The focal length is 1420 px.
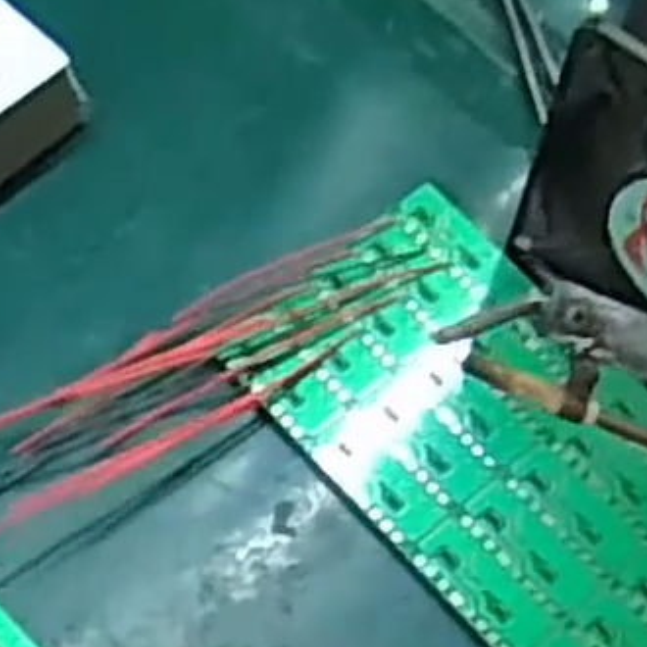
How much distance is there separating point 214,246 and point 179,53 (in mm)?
80

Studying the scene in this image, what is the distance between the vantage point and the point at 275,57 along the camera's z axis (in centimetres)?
53.9

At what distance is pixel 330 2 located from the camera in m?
0.55

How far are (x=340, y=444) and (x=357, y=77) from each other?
149 mm

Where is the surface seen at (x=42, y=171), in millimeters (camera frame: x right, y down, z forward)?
(-100, -54, 509)

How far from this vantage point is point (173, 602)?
1.422 ft

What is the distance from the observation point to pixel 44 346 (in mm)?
480

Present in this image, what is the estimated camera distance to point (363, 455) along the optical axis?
0.46 m

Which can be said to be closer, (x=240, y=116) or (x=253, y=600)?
(x=253, y=600)

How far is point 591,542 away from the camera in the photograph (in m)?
0.45

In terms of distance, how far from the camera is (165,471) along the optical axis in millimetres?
454

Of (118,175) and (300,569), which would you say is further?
(118,175)

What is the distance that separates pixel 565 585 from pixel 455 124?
18.0cm

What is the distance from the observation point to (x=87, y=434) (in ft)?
1.51

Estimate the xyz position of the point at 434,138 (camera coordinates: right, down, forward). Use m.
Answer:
(0.040, -0.066, 0.528)

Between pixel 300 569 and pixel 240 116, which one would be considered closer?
pixel 300 569

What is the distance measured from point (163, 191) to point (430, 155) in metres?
0.10

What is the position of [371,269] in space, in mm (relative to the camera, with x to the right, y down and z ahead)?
(16, -18, 490)

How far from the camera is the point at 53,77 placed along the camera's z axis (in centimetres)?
48.6

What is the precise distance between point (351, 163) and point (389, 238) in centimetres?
3.9

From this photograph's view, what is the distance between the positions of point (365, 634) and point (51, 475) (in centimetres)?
11.3
